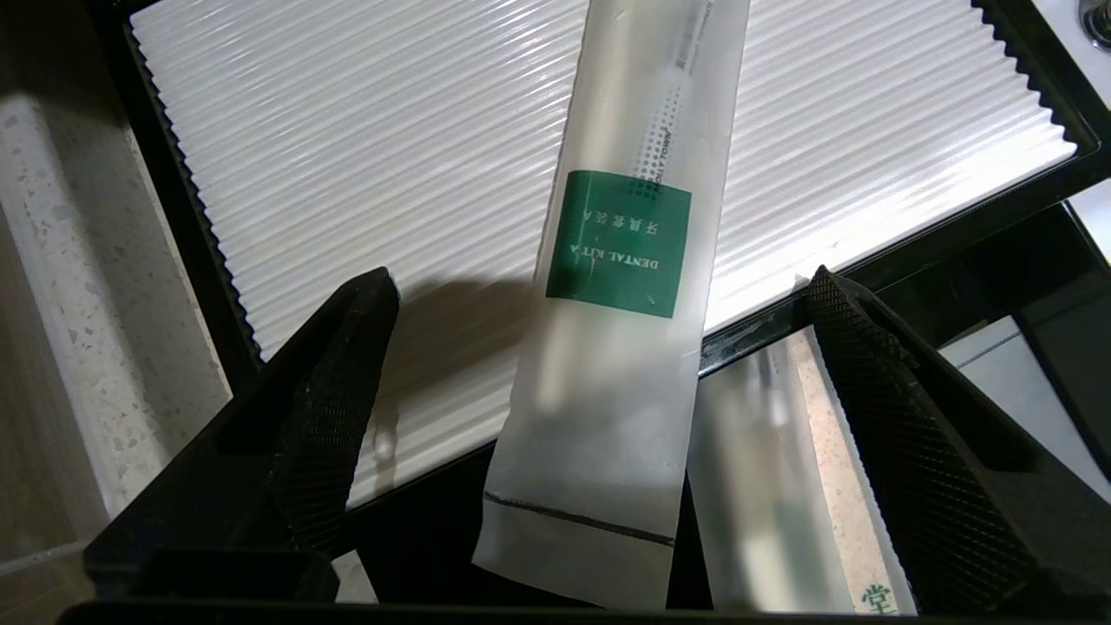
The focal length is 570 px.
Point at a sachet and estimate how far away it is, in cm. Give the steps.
Pixel: (621, 242)
Edges: (535, 281), (705, 308)
Span in pixels = √((705 − 535)² + (308 − 281)²) = 172 px
Physical span ≈ 3.7 cm
Distance = focal length × physical span ÷ span in pixels = 570 × 3.7 ÷ 172 = 12.3 cm
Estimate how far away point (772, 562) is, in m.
0.164
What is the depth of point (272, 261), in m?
0.136
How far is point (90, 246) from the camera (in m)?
0.169
